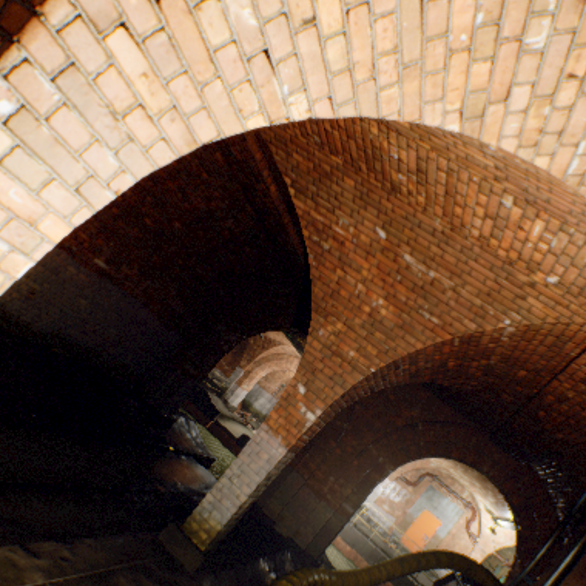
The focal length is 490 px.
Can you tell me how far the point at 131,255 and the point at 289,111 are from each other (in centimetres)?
778

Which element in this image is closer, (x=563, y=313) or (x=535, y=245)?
(x=535, y=245)

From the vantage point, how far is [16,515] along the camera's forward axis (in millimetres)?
4657

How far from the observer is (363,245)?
5.46m

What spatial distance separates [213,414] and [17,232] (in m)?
24.0

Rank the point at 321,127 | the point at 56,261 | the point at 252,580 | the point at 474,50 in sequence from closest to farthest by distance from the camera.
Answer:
the point at 474,50
the point at 321,127
the point at 252,580
the point at 56,261

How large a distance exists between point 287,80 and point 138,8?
59 cm

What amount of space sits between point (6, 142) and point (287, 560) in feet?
30.3

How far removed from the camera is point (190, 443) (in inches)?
517

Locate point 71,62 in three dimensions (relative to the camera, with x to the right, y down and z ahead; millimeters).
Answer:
(-624, -635, 1550)

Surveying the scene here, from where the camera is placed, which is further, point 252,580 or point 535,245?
point 252,580

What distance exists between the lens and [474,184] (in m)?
3.77

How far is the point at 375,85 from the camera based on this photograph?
2.13m

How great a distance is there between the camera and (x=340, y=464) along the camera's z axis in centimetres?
1016

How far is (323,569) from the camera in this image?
8.53 meters

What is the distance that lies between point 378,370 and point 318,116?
406 cm

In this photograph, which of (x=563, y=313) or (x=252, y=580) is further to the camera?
(x=252, y=580)

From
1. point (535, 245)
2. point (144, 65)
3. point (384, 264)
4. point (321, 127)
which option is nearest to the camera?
point (144, 65)

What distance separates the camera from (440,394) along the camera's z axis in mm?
9825

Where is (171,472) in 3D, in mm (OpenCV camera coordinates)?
(-2570, 3870, 10138)

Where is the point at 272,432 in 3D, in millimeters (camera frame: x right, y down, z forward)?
(-250, 1756, 5932)

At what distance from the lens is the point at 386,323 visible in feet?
18.2

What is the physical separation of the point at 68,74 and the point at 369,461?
9.64 meters
